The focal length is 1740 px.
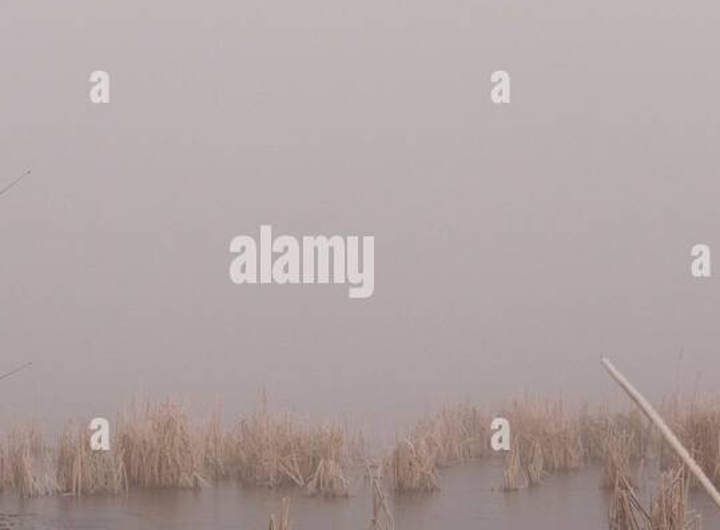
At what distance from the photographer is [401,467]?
14026 mm

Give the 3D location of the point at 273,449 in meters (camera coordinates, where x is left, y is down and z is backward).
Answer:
(0.74, 1.57, -14.83)

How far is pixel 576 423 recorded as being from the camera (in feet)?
56.3

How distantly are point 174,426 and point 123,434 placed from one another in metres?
0.46

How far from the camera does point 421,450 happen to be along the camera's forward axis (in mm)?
14262

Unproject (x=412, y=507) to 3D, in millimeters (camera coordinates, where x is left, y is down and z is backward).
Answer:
(-374, 1746, -12491)

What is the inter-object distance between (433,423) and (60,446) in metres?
4.43

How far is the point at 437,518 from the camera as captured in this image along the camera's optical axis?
11.7 metres

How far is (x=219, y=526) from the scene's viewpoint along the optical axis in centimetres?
1138

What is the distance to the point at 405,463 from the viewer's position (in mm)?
14036

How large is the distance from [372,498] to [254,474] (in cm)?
287

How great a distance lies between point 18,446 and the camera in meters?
15.1

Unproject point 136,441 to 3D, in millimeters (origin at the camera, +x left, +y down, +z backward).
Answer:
(1887, 1492, -14661)

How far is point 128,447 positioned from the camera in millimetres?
14656

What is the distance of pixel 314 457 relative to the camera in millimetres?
14613
